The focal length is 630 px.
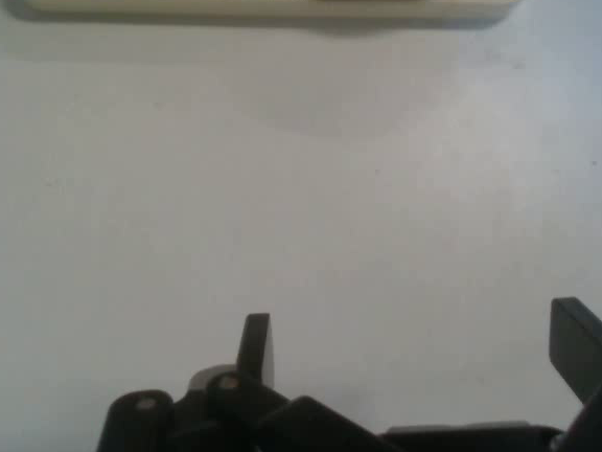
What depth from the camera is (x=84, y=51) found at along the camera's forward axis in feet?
1.17

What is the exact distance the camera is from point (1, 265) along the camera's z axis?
13.55 inches

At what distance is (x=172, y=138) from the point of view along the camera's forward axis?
0.35m

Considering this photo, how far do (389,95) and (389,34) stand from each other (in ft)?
0.12

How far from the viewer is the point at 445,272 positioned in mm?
355

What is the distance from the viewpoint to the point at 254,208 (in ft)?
1.16

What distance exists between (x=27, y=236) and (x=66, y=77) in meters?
0.09

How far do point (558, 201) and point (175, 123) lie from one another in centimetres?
22.1

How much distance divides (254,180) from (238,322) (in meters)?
0.08

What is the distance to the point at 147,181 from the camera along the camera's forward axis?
1.154 feet

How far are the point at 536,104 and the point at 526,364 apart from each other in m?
0.15

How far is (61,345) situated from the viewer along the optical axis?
0.34 meters

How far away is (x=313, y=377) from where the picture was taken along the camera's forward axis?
0.35m

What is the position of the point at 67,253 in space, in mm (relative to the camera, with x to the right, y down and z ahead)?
(-128, 15, 346)

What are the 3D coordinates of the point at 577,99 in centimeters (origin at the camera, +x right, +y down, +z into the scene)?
(15.8, -7.2, 36.7)

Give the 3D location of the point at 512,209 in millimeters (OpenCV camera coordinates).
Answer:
(119, -9, 360)

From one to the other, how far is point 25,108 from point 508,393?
0.31 meters

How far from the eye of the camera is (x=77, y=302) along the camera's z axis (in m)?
0.34
